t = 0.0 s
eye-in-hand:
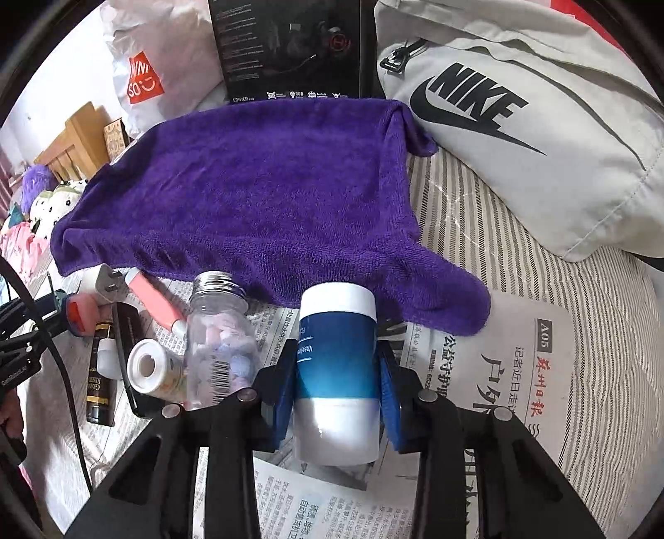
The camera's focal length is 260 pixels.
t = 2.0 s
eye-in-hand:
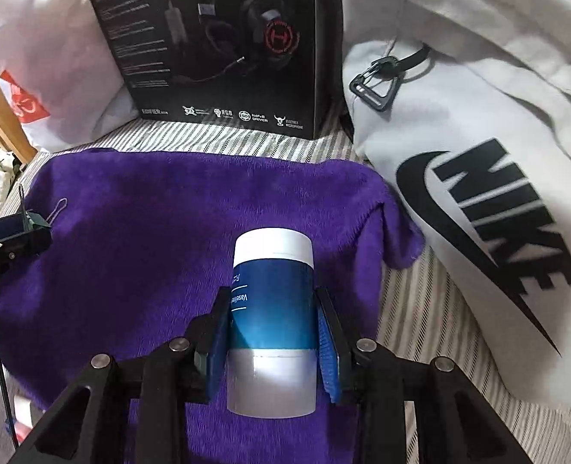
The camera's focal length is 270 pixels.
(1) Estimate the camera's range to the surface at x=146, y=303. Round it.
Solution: 0.16 metres
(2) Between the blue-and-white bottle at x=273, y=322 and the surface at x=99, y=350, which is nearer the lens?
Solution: the blue-and-white bottle at x=273, y=322
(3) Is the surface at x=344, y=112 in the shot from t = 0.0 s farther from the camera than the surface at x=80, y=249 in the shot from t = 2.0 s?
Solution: yes
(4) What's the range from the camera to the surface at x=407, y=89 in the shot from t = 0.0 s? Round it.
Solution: 0.20 metres
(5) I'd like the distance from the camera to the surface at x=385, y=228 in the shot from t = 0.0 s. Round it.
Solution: 0.12 metres
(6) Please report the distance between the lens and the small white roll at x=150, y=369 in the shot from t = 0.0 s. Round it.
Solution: 0.10 metres
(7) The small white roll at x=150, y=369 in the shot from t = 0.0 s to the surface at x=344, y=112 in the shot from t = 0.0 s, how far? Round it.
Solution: 0.27 metres
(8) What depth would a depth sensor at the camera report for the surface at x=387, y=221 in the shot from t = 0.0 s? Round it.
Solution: 0.13 metres
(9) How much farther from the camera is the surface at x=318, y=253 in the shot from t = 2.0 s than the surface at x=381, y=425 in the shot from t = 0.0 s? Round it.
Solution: 0.06 metres
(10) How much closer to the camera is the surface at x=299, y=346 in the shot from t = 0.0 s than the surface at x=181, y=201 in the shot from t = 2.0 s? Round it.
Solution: 0.09 metres
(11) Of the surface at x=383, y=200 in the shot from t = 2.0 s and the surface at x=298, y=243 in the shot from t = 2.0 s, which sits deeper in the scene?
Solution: the surface at x=383, y=200 in the shot from t = 2.0 s
